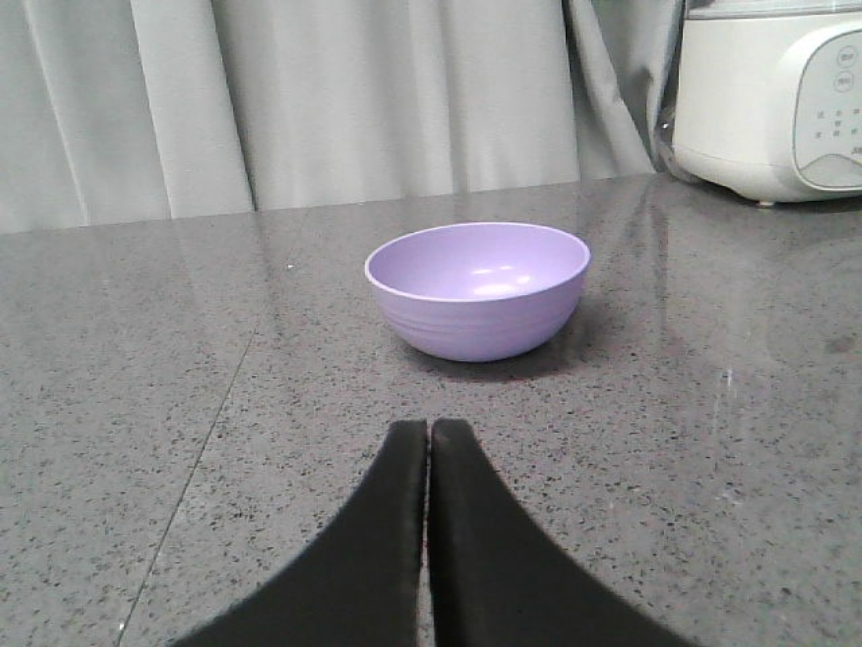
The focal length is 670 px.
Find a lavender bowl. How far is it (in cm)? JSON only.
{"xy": [478, 287], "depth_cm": 45.3}
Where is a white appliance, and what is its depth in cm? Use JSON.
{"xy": [776, 93], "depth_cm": 56.4}
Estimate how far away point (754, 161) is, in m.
0.601
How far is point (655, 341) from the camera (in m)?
0.407
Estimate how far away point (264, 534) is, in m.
0.280
